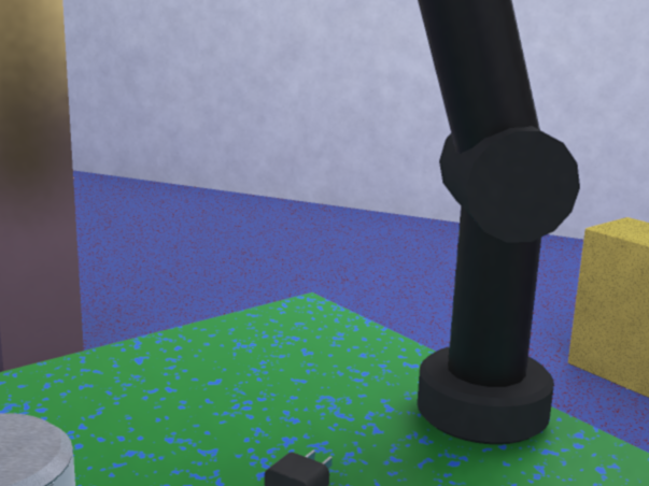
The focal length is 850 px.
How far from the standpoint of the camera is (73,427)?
58.2 cm

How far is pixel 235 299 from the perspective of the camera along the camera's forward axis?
8.334ft

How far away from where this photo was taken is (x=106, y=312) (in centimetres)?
241.4

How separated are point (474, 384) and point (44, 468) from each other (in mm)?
339

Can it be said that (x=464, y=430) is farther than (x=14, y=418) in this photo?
Yes

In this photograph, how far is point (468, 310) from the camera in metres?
0.575

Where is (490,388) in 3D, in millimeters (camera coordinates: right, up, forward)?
(113, -99, 580)

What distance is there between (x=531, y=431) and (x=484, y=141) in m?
0.202

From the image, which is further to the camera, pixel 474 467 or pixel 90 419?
pixel 90 419

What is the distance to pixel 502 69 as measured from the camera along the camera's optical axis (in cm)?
51.8

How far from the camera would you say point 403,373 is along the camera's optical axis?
67.7 centimetres

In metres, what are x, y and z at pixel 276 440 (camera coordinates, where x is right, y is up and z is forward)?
(-0.033, -0.133, 0.574)

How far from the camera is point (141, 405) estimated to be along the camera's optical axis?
2.013 feet

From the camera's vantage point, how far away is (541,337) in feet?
7.686

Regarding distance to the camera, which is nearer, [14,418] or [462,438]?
[14,418]

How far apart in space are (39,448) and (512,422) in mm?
339

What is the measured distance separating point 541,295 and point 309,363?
82.09 inches
